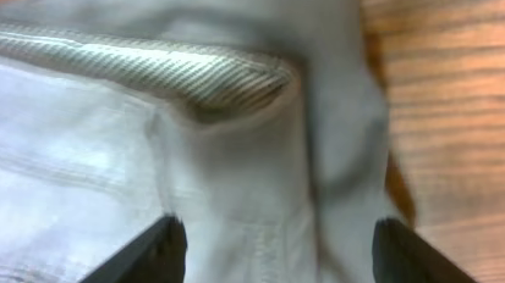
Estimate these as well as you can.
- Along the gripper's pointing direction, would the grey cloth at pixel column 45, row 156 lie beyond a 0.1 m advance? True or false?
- False.
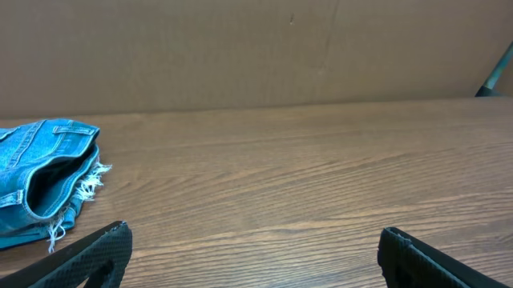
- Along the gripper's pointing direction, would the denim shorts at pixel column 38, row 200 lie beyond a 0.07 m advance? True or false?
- True.
